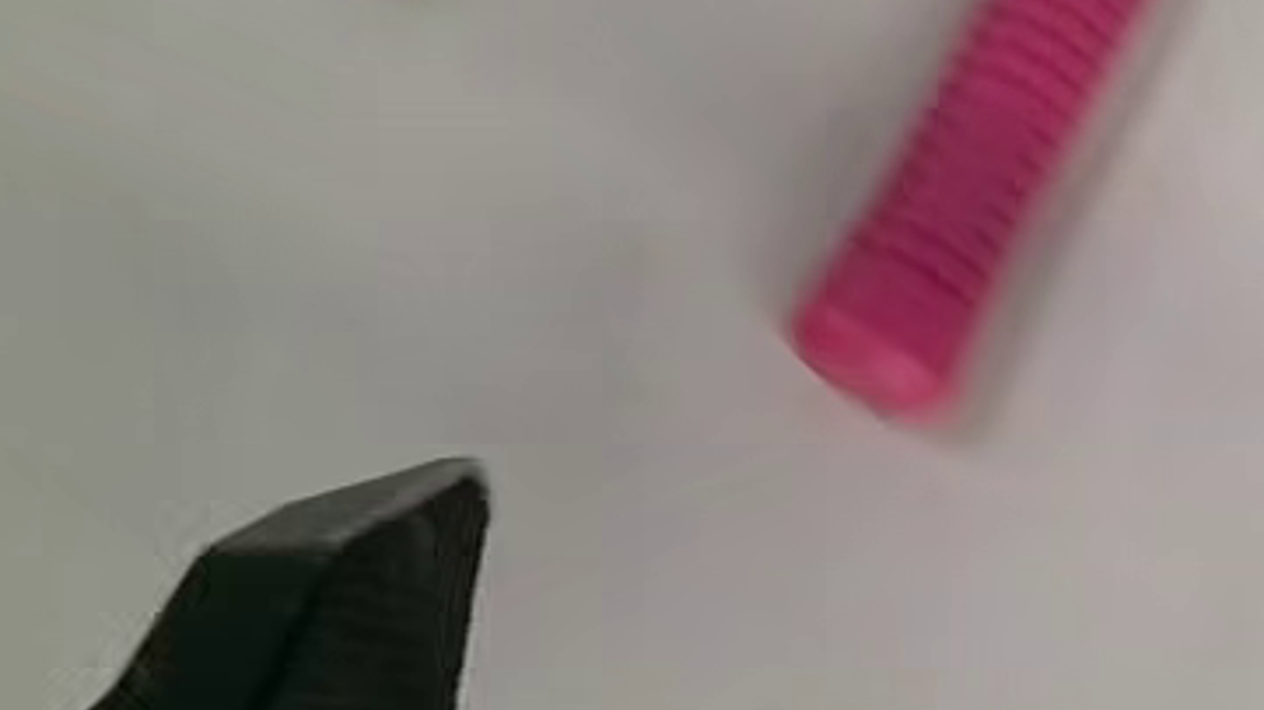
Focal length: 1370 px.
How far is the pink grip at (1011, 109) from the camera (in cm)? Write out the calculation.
Actual size ≈ 2.0 cm
Opposite edges: (950, 73), (1074, 146)
Size in pixels = √((1074 − 950)² + (146 − 73)²) = 144 px
Depth = focal length × actual size / size in pixels = 1370 × 2.0 / 144 = 19.0 cm
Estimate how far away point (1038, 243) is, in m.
0.194
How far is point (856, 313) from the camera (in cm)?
17.5
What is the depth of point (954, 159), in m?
0.184
